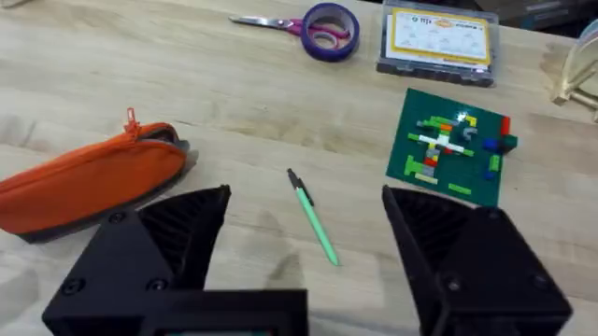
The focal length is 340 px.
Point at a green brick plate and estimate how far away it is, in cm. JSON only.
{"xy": [452, 153], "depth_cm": 50.5}
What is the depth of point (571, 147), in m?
0.526
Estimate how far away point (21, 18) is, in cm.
59.0
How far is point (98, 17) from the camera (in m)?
0.596
